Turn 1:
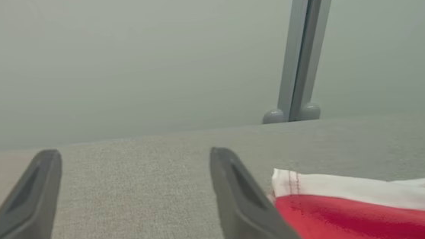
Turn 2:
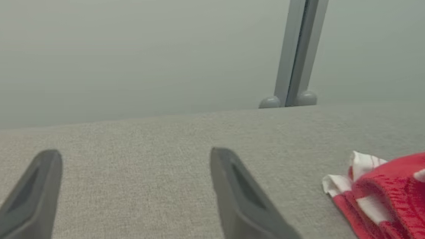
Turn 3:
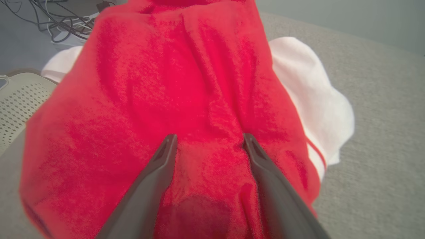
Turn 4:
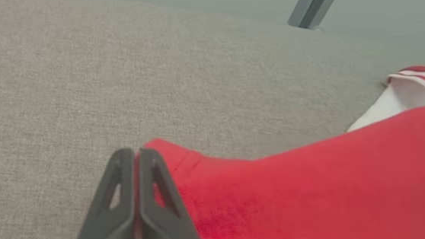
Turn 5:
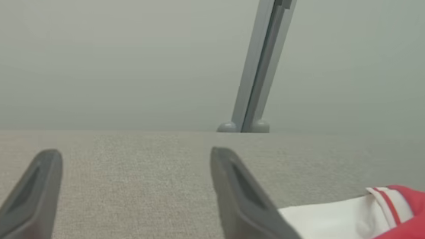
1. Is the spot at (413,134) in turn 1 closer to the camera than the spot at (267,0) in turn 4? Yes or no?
yes
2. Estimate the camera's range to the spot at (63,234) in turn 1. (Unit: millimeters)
247
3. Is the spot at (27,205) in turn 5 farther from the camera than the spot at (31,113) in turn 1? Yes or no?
no
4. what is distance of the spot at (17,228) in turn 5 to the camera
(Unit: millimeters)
72
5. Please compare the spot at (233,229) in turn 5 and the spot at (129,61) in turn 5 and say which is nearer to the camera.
spot at (233,229) in turn 5
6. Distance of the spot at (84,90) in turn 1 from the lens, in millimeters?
598
